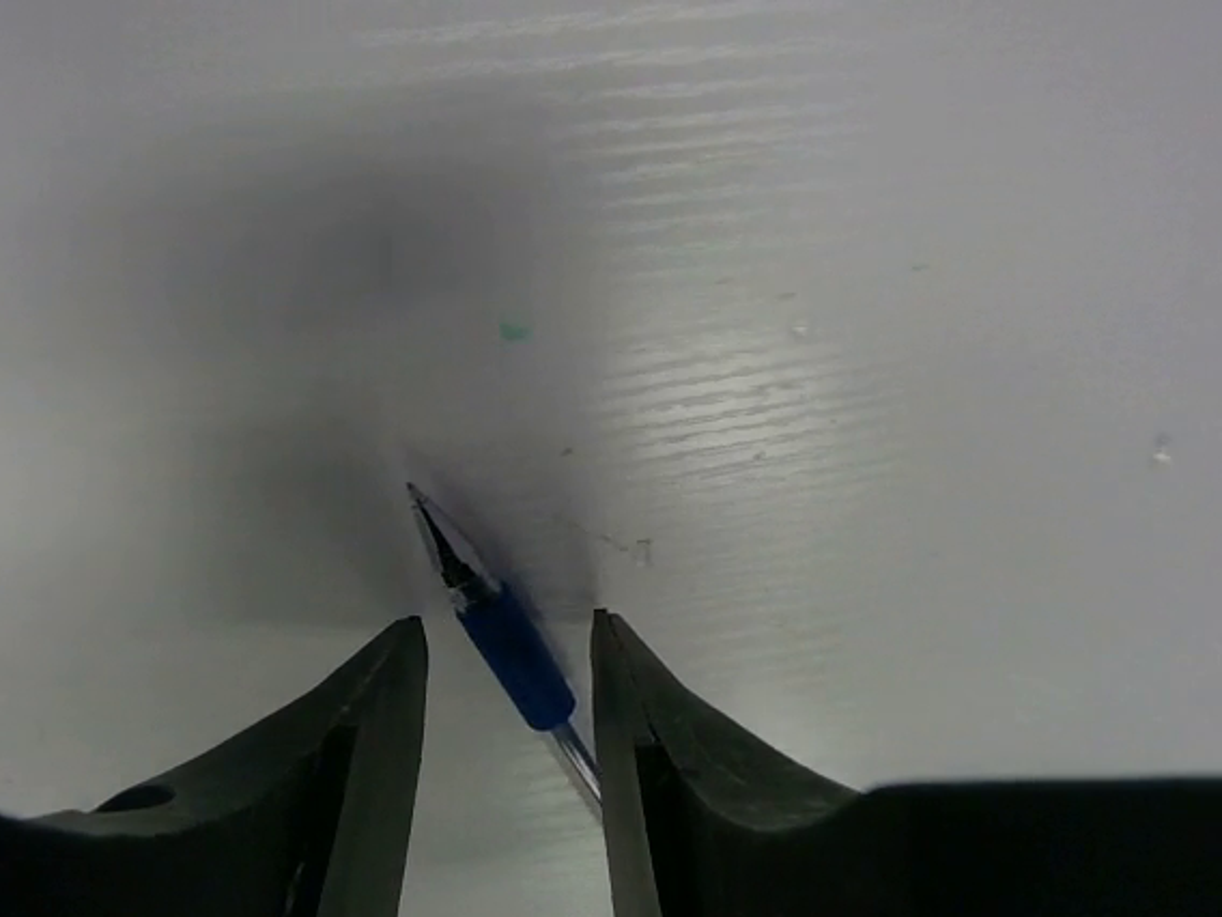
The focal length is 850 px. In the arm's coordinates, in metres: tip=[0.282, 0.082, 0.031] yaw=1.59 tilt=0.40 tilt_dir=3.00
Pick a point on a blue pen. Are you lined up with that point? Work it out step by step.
Blue pen: at (493, 614)
Going straight down, the gripper lands at: (507, 630)
Gap right in the picture ≈ -0.003 m
Gap up in the picture ≈ 0.003 m
Picture right, in the arm's axes = (cos(yaw), sin(yaw)) = (cos(1.59), sin(1.59)) = (-0.019, 1.000)
Picture up, in the arm's axes = (-sin(yaw), cos(yaw)) = (-1.000, -0.019)
Move = gap right × picture right + gap up × picture up = -0.003 × (-0.019, 1.000) + 0.003 × (-1.000, -0.019) = (-0.003, -0.003) m
Target = tip + move = (0.282, 0.082) + (-0.003, -0.003) = (0.279, 0.079) m
Distance to move = √((-0.003)² + (-0.003)²) = 0.004 m
Lined up (within 0.02 m)? 0.004 < 0.02, so yes
